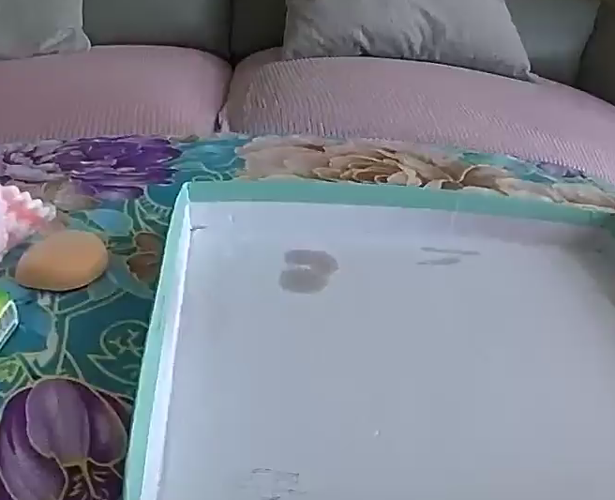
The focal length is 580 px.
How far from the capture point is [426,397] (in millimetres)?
232

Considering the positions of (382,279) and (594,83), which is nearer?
(382,279)

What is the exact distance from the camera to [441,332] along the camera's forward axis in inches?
10.67

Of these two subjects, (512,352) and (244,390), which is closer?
(244,390)

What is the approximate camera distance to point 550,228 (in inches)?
14.20

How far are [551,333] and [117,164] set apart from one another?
32.7 centimetres

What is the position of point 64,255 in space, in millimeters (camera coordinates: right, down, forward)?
(-126, -1, 286)

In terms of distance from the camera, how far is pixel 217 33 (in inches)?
40.56

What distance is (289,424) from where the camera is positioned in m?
0.214

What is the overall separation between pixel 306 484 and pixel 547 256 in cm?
23.6

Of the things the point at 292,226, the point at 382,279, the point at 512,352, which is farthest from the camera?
the point at 292,226

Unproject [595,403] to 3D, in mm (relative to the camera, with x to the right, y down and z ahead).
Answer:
(136, 61, 238)

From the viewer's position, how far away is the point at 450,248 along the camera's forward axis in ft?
1.118

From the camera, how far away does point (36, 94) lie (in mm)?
637

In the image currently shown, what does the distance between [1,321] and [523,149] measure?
0.525m

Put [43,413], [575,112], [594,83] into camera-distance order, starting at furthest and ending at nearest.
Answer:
1. [594,83]
2. [575,112]
3. [43,413]

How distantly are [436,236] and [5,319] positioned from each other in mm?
248

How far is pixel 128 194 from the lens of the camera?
381mm

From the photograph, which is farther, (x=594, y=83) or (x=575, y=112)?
(x=594, y=83)

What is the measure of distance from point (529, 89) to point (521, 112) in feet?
0.456

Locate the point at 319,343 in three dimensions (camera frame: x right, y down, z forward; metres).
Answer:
(0.005, 0.042, 0.256)

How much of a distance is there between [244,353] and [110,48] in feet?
2.659

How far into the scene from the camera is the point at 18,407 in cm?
21.1
